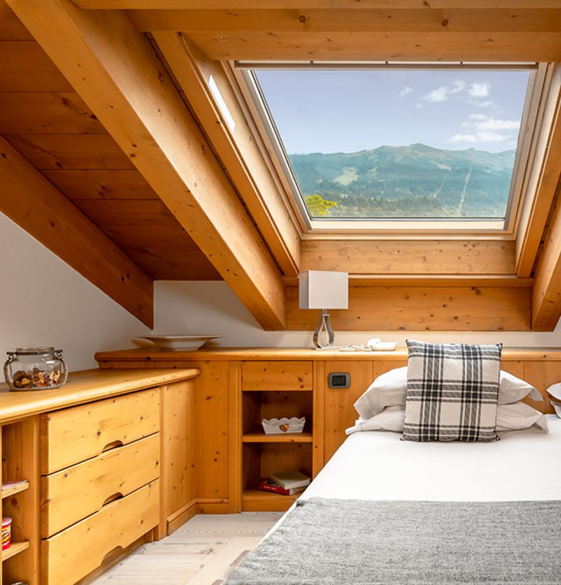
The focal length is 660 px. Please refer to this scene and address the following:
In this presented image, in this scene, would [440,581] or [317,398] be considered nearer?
[440,581]

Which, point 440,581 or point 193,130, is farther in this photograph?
point 193,130

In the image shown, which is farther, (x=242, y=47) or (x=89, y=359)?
(x=89, y=359)

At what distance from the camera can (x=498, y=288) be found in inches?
144

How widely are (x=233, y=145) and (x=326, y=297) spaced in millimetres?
1058

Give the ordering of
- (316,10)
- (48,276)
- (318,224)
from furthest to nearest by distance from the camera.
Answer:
(318,224) > (48,276) > (316,10)

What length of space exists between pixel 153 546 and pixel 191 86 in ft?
6.07

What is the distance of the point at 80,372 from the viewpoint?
3078mm

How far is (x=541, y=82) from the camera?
103 inches

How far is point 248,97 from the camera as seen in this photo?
106 inches

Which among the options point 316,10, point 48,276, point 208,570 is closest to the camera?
point 316,10

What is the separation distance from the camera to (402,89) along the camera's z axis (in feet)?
9.58

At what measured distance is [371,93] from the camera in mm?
2926

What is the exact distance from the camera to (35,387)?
2299 mm

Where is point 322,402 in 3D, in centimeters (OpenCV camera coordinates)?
(21, 55, 327)

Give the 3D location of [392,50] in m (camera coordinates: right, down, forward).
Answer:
(0.38, -0.82, 2.22)

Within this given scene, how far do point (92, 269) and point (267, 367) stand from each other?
100 centimetres

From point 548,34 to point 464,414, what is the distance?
138 cm

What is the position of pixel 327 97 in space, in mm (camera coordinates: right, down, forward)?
(214, -883, 2982)

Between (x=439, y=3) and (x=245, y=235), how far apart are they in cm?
153

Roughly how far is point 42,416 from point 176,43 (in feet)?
4.14

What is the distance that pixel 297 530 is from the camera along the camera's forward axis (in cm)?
143

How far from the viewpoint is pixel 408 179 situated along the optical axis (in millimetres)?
3324
